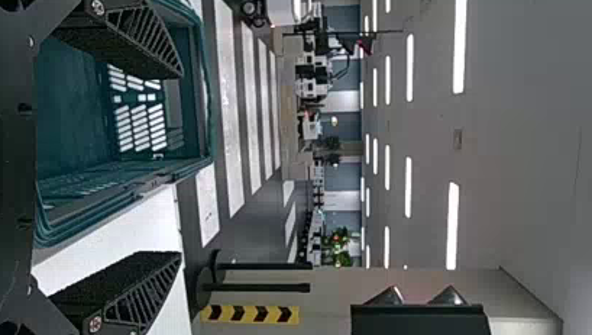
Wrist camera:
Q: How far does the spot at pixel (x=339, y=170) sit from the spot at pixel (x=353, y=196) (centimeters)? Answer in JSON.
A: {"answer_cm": 107.0}
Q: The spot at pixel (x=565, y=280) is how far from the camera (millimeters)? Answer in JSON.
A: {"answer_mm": 2185}
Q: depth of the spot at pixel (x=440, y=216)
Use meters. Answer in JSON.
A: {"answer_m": 4.606}
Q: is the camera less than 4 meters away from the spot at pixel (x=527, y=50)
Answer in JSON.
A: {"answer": true}
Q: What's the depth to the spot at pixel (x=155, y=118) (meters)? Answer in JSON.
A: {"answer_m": 0.458}
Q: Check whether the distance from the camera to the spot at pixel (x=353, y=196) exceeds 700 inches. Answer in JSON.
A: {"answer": false}
